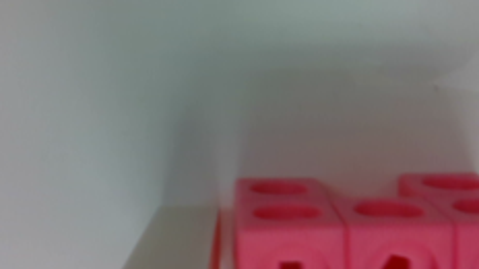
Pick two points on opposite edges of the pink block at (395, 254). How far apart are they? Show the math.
Real size ≈ 2.2 cm
Endpoints: (347, 254), (451, 254)
Size in the image = 451 - 347 = 104 px
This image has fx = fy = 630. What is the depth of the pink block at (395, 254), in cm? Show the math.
Distance = focal length · real size / size in the image = 630 · 2.2 / 104 = 13.3 cm
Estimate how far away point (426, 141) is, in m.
0.171
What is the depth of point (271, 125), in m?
0.170
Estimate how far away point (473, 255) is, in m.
0.136
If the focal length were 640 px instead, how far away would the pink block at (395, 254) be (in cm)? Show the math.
Distance = focal length · real size / size in the image = 640 · 2.2 / 104 = 13.5 cm
